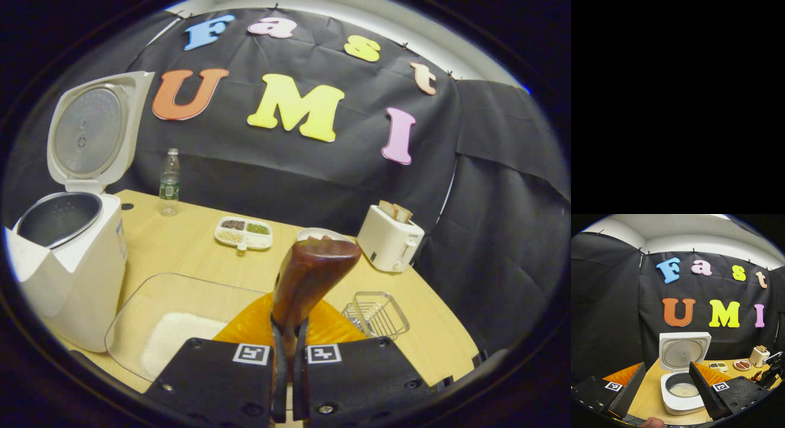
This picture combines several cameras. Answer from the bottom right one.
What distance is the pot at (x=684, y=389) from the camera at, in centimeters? 35.7
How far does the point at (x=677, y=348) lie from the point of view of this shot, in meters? 0.375
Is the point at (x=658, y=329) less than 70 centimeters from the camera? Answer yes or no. No.
